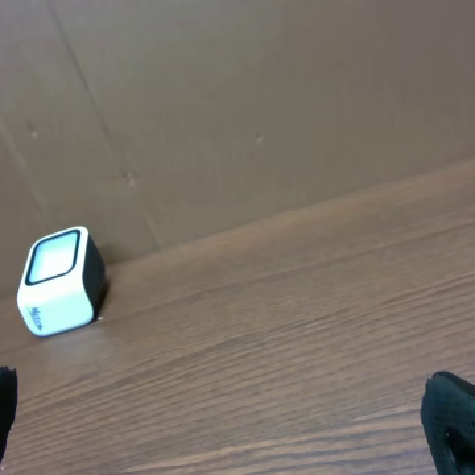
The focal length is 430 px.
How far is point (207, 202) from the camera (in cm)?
62.4
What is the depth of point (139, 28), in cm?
52.8
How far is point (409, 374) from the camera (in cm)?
30.7
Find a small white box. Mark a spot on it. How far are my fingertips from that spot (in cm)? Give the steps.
Where the fingertips would meet: pixel (219, 393), depth ≈ 9.5 cm
Small white box: pixel (61, 283), depth ≈ 51.3 cm
Forward = object depth - fingertip depth = 51.3 - 9.5 = 41.8 cm
Right of the fingertips ≈ -19.1 cm
Down from the fingertips ≈ 2.2 cm
Straight-line distance = √(forward² + right² + down²) = √(41.8² + (-19.1)² + 2.2²) = 46.0 cm
